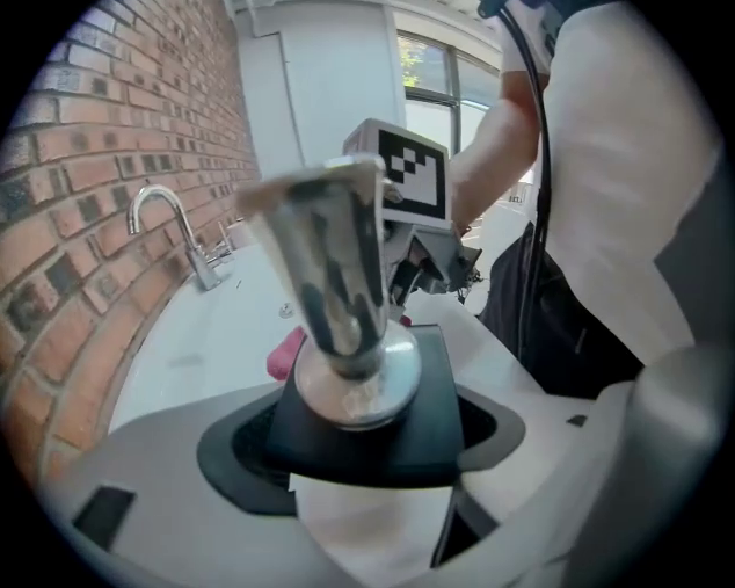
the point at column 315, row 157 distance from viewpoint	136.2 centimeters
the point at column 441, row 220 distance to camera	10.5 centimeters
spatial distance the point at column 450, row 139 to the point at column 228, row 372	319.2 centimeters
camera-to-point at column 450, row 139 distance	187.4 centimeters
